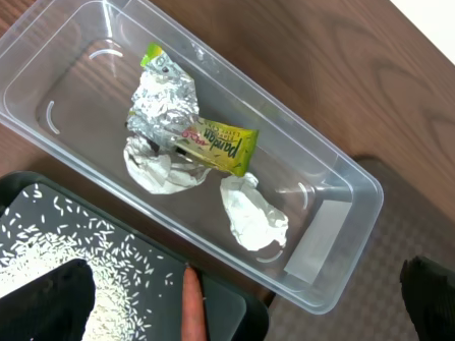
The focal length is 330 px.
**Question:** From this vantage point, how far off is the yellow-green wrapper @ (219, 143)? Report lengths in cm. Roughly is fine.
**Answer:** 32cm

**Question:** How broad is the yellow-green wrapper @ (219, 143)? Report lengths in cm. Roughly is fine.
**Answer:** 7cm

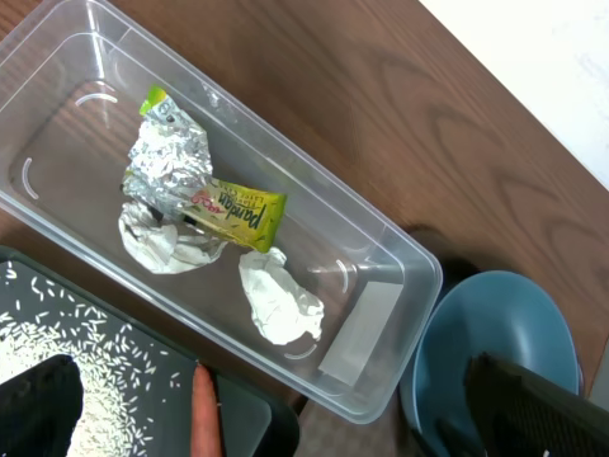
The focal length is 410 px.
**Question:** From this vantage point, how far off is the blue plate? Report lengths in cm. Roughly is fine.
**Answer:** 43cm

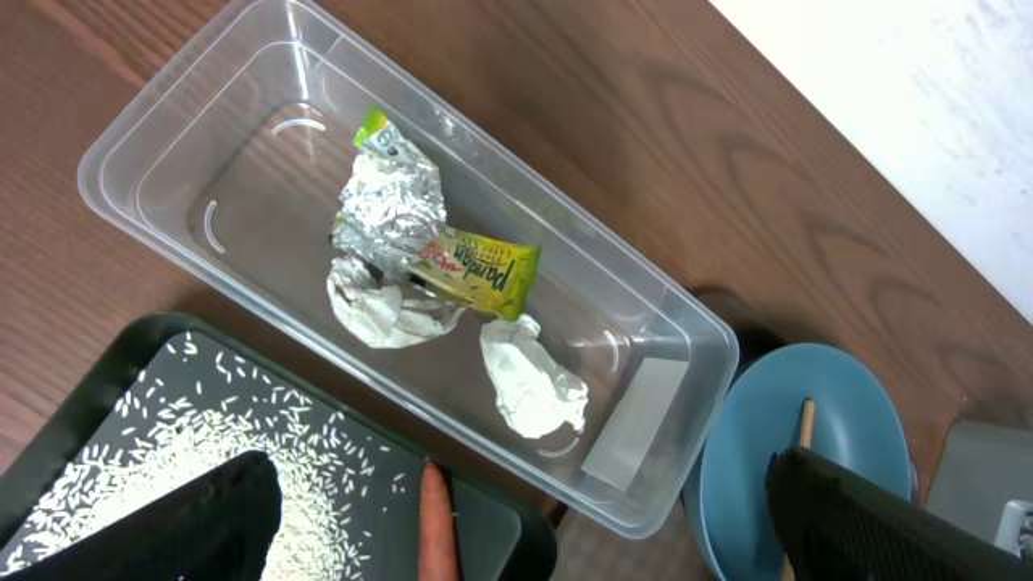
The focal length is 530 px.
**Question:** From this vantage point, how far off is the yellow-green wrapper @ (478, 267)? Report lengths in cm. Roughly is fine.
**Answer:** 32cm

